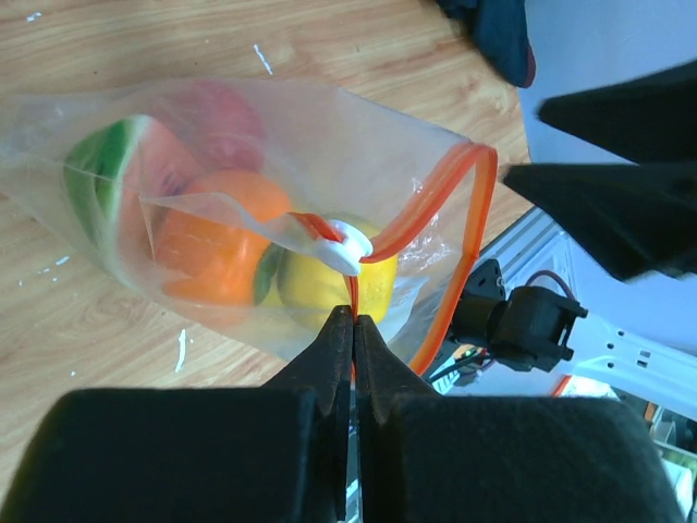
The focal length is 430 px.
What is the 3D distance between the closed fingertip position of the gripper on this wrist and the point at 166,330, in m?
0.232

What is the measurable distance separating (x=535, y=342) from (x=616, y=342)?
76mm

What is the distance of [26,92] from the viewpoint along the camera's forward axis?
0.855 feet

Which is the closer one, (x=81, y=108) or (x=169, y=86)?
(x=81, y=108)

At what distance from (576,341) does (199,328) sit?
14.04 inches

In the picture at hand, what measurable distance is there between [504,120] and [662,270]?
1.451ft

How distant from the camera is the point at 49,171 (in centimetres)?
26.4

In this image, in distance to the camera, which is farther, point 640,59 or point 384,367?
point 640,59

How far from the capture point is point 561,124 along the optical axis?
0.760ft

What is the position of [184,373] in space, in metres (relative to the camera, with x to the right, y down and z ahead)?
(-0.137, 0.087, 0.340)

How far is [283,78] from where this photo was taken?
0.369 meters

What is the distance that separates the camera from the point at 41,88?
265 mm

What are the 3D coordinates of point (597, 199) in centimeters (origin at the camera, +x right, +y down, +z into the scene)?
(11.0, -3.0, 19.1)

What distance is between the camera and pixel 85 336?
0.963ft

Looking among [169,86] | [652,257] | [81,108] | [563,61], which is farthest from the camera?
[563,61]

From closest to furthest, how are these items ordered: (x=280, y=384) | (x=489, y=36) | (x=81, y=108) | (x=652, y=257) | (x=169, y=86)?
(x=280, y=384)
(x=652, y=257)
(x=81, y=108)
(x=169, y=86)
(x=489, y=36)

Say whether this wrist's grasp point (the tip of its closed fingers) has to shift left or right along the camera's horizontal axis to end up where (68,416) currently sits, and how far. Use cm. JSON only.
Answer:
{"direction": "left", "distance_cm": 2.2}

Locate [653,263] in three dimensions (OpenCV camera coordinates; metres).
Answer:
(0.137, -0.001, 0.193)

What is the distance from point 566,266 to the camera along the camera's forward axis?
29.36 inches

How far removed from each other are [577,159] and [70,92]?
648 mm

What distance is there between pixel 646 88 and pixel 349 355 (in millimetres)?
196

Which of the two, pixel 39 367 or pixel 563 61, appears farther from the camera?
pixel 563 61

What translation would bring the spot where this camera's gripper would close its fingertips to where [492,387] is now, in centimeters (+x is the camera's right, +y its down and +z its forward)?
(20.4, 16.2, 47.8)

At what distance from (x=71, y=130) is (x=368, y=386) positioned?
0.289 m

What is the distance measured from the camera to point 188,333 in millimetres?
339

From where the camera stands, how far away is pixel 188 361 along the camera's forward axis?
13.41 inches

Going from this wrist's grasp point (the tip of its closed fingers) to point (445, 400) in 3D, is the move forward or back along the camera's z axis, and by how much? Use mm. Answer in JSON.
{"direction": "back", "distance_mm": 115}
